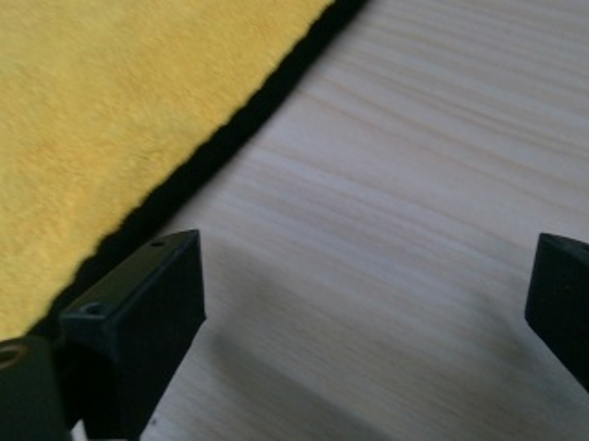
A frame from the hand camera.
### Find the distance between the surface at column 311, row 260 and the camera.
Roughly 115 millimetres

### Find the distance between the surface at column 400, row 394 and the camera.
Roughly 98 millimetres

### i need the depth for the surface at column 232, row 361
Roughly 106 millimetres

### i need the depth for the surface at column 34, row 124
Roughly 140 millimetres

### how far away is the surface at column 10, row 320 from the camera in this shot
Roughly 109 millimetres

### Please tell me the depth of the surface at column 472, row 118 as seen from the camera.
Roughly 132 millimetres

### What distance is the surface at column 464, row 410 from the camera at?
Roughly 95 millimetres

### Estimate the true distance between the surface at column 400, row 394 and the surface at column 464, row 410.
Roughly 16 millimetres

